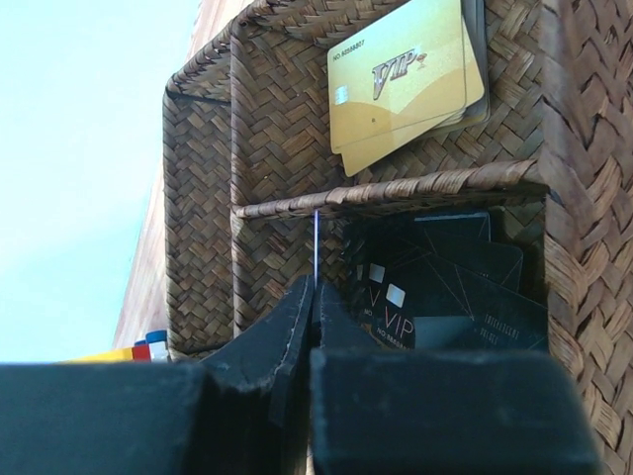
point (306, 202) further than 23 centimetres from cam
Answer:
No.
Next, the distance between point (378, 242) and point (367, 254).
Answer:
1.1 centimetres.
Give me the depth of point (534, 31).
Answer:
16.4 centimetres.
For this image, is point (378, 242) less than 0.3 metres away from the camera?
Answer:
Yes.
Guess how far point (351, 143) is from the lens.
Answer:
22.0 centimetres.
